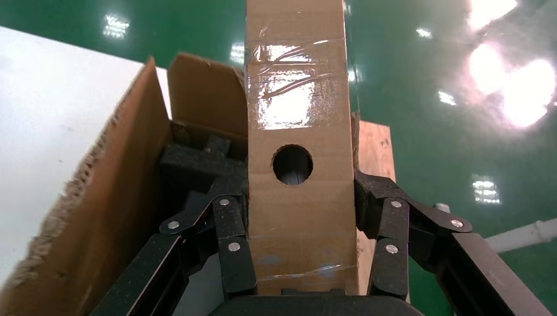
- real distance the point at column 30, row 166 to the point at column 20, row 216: 87mm
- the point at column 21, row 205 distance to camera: 450mm
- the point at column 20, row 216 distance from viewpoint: 443mm
